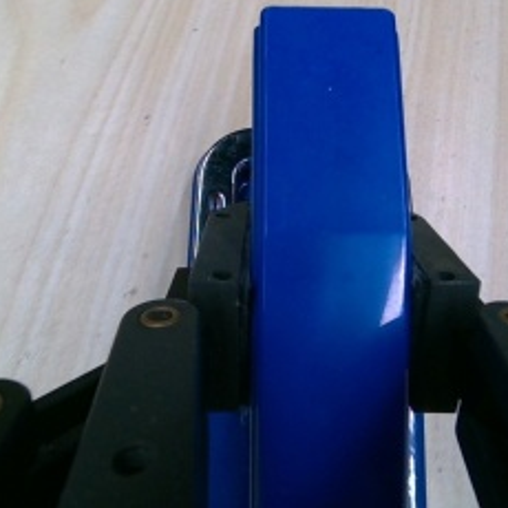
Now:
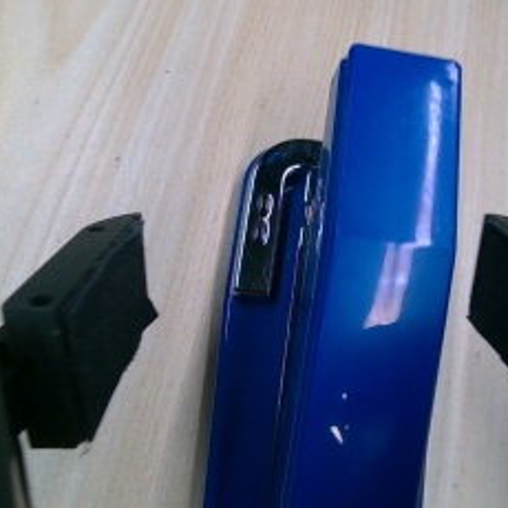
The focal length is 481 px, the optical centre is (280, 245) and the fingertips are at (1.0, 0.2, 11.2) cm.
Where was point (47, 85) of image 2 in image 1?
[72, 44]
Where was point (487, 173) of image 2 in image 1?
out of view
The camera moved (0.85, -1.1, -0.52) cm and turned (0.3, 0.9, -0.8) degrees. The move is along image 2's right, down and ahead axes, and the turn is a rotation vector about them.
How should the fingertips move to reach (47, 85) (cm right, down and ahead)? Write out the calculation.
Same point in image 1: (72, 44)
Lens distortion: small
Corrected for the turn = (72, 44) rotated by (-0.3, -0.9, 0.8) degrees = (66, 43)
Shift in y = 43 - 85 = -42 px
Pixels from centre = 43 - 245 = -202 px
Depth = (focal length * move down - pixels from centre * move ahead) / shift = (481 * (-1.1) - (-202) * (-0.52)) / (-42) = (-529.1 - 105.04) / (-42) = -634.14 / (-42) = 15.1 cm
Right of the camera = (x - centre x) * depth / focal length = (47 - 280) * 15.1 / 481 = -7.3 cm
Down from the camera = (y - centre y) * depth / focal length = (85 - 245) * 15.1 / 481 = -5.0 cm
Offset = (right, down, depth) - fingertips = (-7.3, -5.0, 15.1) - (1.0, 0.2, 11.2) = (-8.3, -5.2, 3.9) cm
Would closing now pinch that exact spot? no
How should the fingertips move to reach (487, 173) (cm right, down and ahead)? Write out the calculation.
Same point in image 1: out of view, so can't triangulate
Depth ~ 15.5 cm
Right of the camera = (x - centre x) * depth / focal length = (487 - 280) * 15.5 / 481 = 6.7 cm
Down from the camera = (y - centre y) * depth / focal length = (173 - 245) * 15.5 / 481 = -2.3 cm
Offset = (right, down, depth) - fingertips = (6.7, -2.3, 15.5) - (1.0, 0.2, 11.2) = (5.7, -2.5, 4.3) cm
Would closing now pinch that exact spot? no
